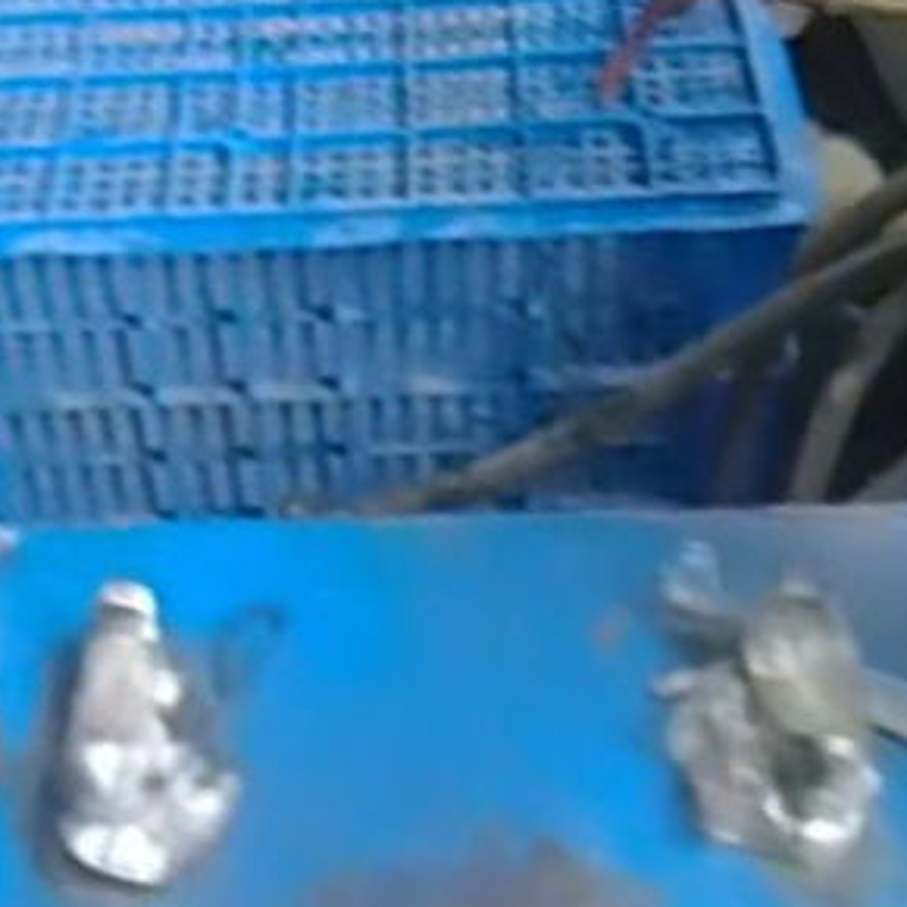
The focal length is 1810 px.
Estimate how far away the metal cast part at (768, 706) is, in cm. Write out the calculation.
Opposite edges: (705, 545), (749, 851)
Actual size ≈ 9.9 cm
Apparent size = √((749 - 705)² + (851 - 545)²) = 309 px
Depth = focal length × actual size / apparent size = 1810 × 9.9 / 309 = 58.0 cm
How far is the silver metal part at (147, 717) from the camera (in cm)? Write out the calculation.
Opposite edges: (153, 592), (97, 880)
Actual size ≈ 9.3 cm
Apparent size = √((153 - 97)² + (880 - 592)²) = 293 px
Depth = focal length × actual size / apparent size = 1810 × 9.3 / 293 = 57.5 cm
